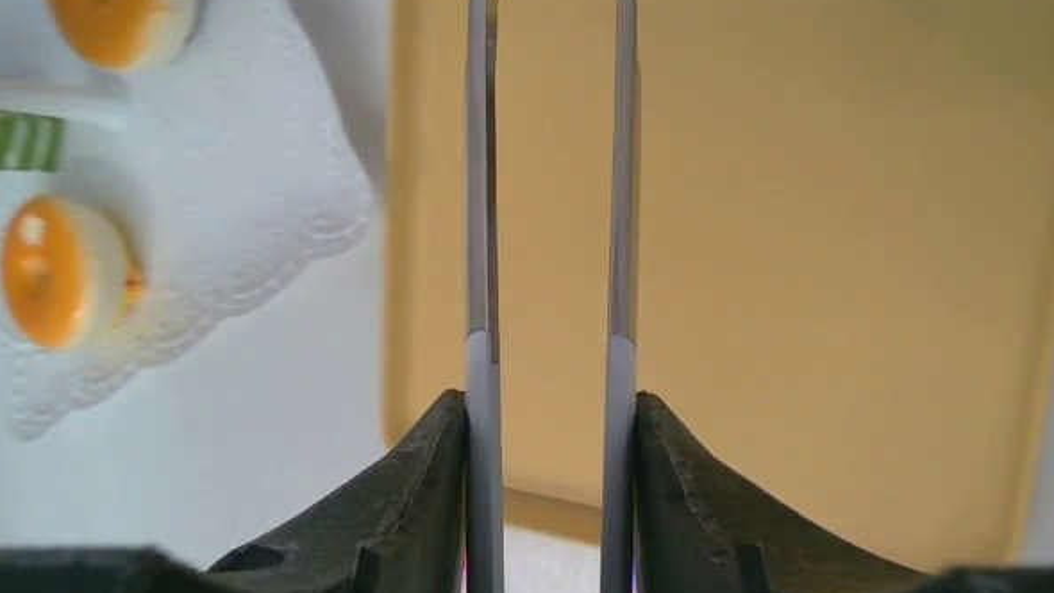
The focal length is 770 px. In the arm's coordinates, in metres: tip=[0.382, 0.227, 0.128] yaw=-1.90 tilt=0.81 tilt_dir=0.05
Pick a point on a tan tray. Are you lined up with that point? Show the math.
Tan tray: at (874, 22)
Where the gripper would land if lowered vertically: (685, 318)
Offset right in the picture ≈ 0.054 m
Offset up in the picture ≈ 0.091 m
Picture right, in the arm's axes = (cos(yaw), sin(yaw)) = (cos(-1.90), sin(-1.90)) = (-0.323, -0.946)
Picture up, in the arm's axes = (-sin(yaw), cos(yaw)) = (0.946, -0.323)
Move = offset right × picture right + offset up × picture up = 0.054 × (-0.323, -0.946) + 0.091 × (0.946, -0.323) = (0.069, -0.080) m
Target = tip + move = (0.382, 0.227) + (0.069, -0.080) = (0.451, 0.147) m
Length of the move = √(0.069² + (-0.080)²) = 0.106 m
Lined up (within 0.02 m)? 0.106 ≥ 0.02, so no
